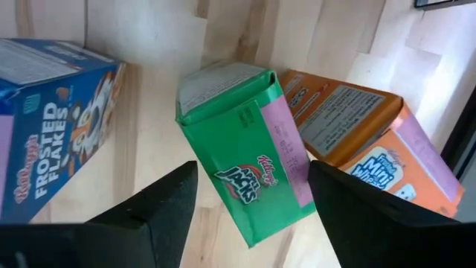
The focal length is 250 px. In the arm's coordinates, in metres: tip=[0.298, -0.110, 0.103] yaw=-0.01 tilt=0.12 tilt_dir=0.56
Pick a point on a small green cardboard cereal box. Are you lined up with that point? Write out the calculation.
Small green cardboard cereal box: at (249, 152)
Spot straight below the gripper: (260, 175)
Error right in the picture ≈ -0.006 m
Error up in the picture ≈ 0.014 m
Picture right, in the arm's axes = (cos(yaw), sin(yaw)) = (cos(-0.01), sin(-0.01)) = (1.000, -0.010)
Picture up, in the arm's axes = (-sin(yaw), cos(yaw)) = (0.010, 1.000)
Move = error right × picture right + error up × picture up = -0.006 × (1.000, -0.010) + 0.014 × (0.010, 1.000) = (-0.006, 0.014) m
New position = tip + move = (0.298, -0.110) + (-0.006, 0.014) = (0.292, -0.096) m
Length of the move = √((-0.006)² + 0.014²) = 0.015 m
Lined up (within 0.02 m)? 0.015 < 0.02, so yes
